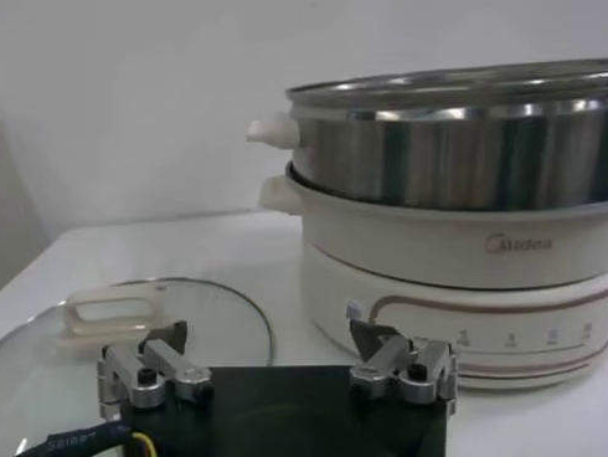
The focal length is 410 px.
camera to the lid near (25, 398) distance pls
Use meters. 0.342 m
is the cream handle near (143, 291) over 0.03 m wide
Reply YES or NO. YES
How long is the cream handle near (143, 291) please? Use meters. 0.091 m
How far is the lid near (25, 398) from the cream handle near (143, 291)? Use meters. 0.131 m
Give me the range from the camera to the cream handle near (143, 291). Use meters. 0.365 m
